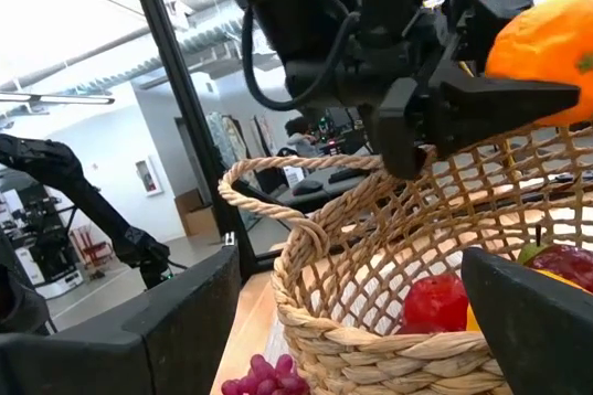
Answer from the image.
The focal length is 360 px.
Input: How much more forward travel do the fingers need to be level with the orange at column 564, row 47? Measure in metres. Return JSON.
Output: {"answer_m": 0.123}
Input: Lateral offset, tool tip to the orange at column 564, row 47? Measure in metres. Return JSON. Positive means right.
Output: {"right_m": 0.124}
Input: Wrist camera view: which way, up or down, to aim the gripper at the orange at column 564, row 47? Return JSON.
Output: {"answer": "up"}
